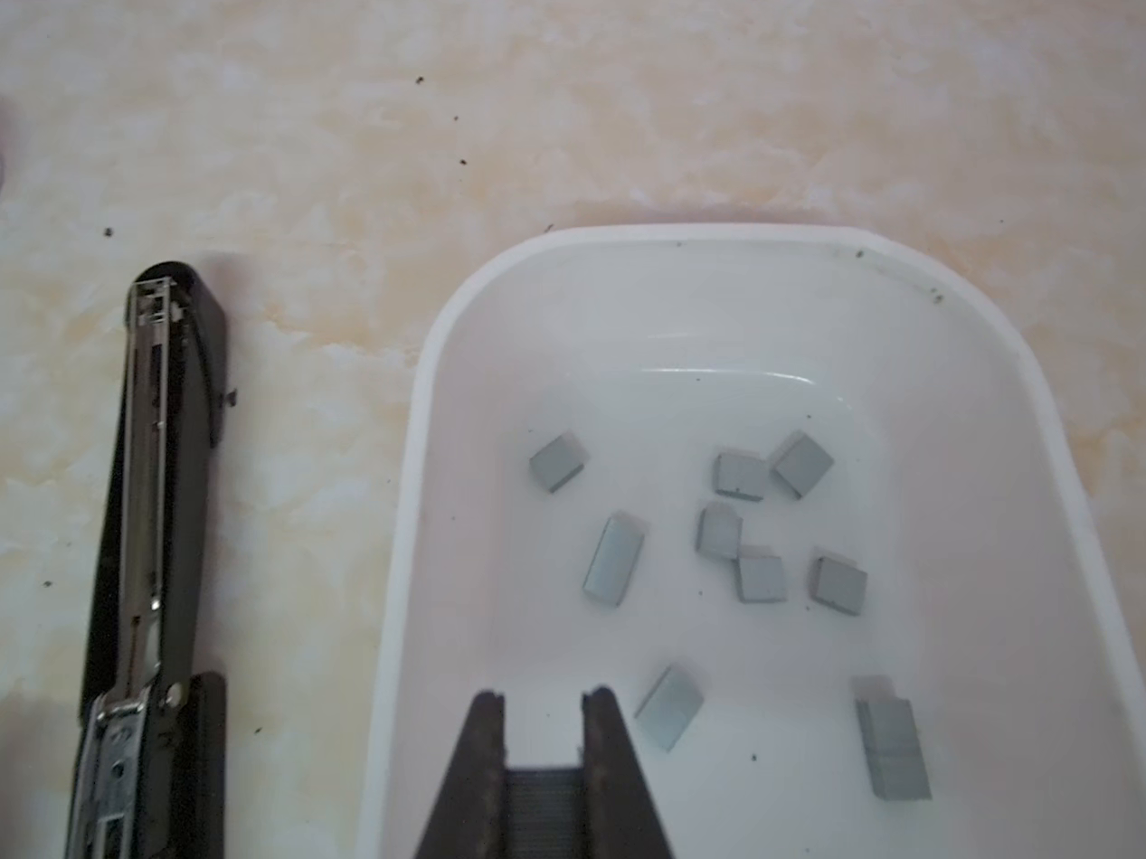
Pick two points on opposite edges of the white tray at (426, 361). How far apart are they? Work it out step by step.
Physical size ≈ 16.4 cm
Edges: (390, 571), (1108, 571)
Apparent size = 1108 − 390 = 718 px
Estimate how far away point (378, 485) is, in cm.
22.1
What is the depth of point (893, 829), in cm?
17.1
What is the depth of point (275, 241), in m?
0.264
